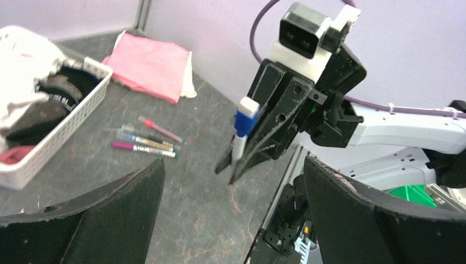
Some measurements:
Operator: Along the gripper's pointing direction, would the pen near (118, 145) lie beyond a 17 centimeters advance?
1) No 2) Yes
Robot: 2
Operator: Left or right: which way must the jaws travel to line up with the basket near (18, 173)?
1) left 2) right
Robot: 1
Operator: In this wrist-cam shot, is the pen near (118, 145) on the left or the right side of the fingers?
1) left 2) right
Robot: 1
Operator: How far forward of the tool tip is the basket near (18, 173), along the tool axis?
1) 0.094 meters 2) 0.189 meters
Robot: 1
